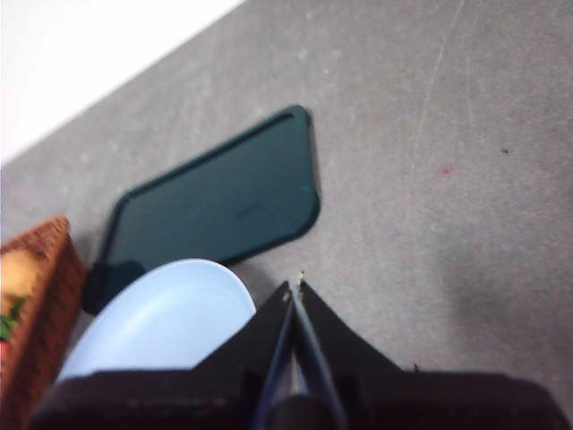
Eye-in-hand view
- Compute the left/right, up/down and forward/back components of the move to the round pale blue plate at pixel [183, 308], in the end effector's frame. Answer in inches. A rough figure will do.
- 3 in left / 5 in down / 7 in forward.
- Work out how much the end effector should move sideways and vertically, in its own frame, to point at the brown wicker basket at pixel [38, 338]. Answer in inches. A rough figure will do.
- 8 in left / 6 in down.
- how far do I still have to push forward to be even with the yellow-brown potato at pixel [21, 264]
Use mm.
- 248 mm.
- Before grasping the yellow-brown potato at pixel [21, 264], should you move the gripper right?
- Nope.
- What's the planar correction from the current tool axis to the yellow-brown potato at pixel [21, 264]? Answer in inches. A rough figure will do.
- 11 in left / 5 in down.
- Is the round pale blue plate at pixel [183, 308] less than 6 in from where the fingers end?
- Nope.
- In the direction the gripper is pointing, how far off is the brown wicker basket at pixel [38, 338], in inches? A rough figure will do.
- 7 in.
